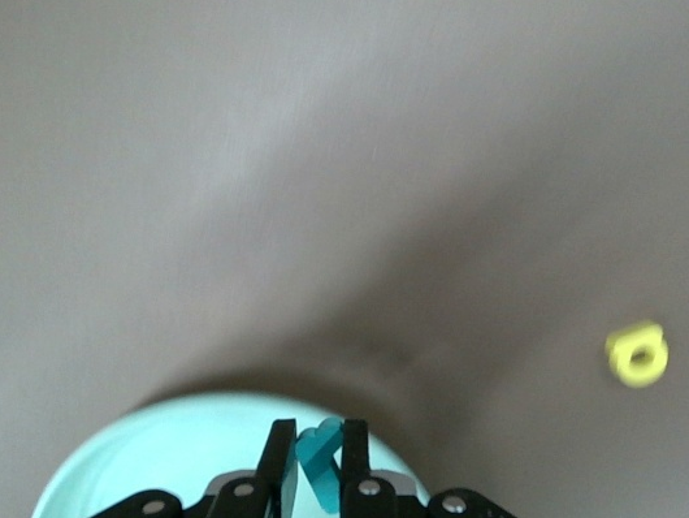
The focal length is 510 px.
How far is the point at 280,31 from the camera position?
0.210 meters

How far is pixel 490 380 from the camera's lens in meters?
0.242

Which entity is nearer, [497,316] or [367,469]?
[367,469]

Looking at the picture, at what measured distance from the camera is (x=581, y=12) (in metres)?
0.210

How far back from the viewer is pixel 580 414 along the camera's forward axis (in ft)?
0.808

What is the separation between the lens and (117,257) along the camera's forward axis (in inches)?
8.96

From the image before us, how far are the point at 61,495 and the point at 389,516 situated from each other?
19.0 cm

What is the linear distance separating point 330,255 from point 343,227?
14mm

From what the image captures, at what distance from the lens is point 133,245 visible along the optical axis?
227 mm

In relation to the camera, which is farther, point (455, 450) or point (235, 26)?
point (455, 450)

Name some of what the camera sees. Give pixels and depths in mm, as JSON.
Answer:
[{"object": "green plate", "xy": [152, 466], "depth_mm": 240}]

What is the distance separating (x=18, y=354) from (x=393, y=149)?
0.198 meters

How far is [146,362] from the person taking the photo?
0.237m

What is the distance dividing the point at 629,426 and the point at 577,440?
2.7cm

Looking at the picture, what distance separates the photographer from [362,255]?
229mm

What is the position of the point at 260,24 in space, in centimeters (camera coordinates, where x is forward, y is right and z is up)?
(21.0, -3.5, 9.8)

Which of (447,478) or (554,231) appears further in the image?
(447,478)

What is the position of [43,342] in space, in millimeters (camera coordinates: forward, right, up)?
(235, -141, -39)
